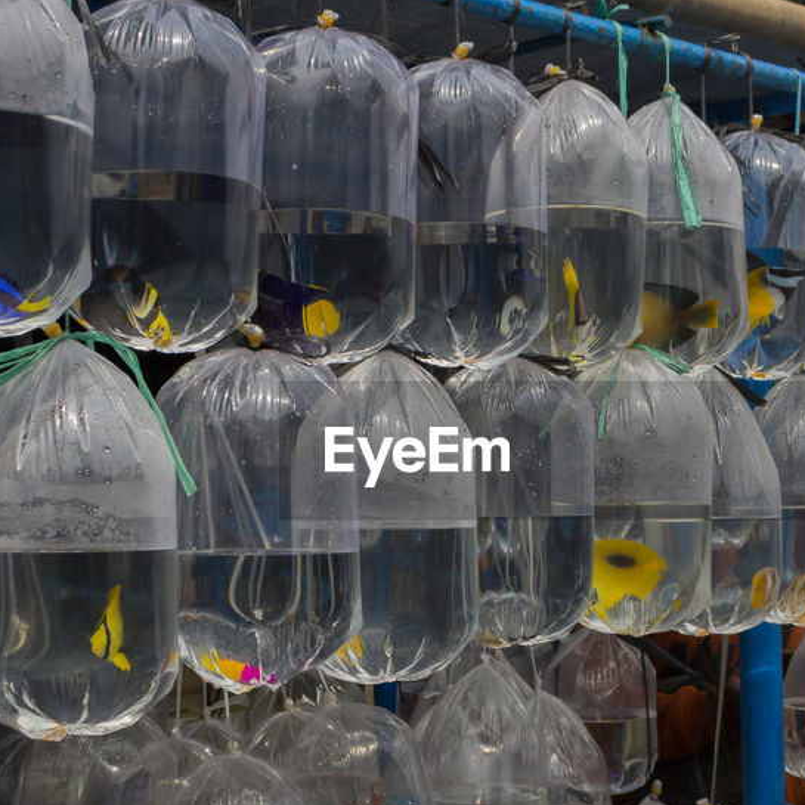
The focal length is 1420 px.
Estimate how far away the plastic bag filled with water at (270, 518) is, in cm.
165.0
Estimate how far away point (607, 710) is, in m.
2.959
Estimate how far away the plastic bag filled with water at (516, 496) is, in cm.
186.7
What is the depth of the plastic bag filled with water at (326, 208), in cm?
161.3
